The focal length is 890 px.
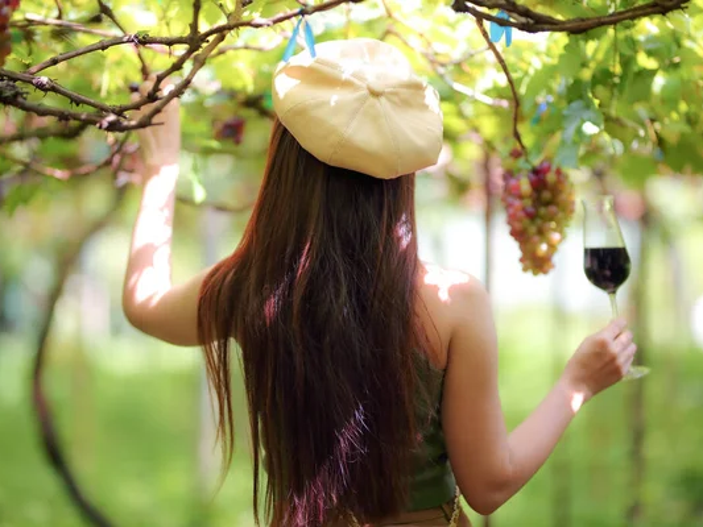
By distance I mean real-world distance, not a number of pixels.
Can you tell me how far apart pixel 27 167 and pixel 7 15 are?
4.63ft

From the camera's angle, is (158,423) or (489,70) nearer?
(489,70)

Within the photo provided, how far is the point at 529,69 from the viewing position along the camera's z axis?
6.58 ft

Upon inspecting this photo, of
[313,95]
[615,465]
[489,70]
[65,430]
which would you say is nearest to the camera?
[313,95]

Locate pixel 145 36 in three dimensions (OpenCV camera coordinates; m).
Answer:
(-0.31, -0.34, 1.32)

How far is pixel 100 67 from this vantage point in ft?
7.33

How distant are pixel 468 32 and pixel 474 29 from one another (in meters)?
0.04

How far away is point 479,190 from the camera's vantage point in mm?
4850

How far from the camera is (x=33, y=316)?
49.2 feet

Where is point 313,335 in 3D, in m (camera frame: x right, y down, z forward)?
(-0.07, 0.12, 1.53)

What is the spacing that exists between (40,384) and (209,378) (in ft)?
6.37

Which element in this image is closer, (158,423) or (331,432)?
(331,432)

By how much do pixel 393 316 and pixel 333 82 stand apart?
416 mm

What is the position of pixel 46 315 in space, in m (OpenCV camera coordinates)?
(-1.13, 0.19, 3.29)

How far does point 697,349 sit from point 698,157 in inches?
379

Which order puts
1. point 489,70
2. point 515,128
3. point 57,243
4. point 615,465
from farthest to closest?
point 57,243, point 615,465, point 489,70, point 515,128

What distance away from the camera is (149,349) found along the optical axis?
1389cm

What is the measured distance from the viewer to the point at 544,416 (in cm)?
163

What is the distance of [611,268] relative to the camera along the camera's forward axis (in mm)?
1947

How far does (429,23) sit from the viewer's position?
222 cm

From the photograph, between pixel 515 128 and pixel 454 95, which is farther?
pixel 454 95

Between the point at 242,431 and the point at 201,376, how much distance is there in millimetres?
2233

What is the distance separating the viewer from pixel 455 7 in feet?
4.18
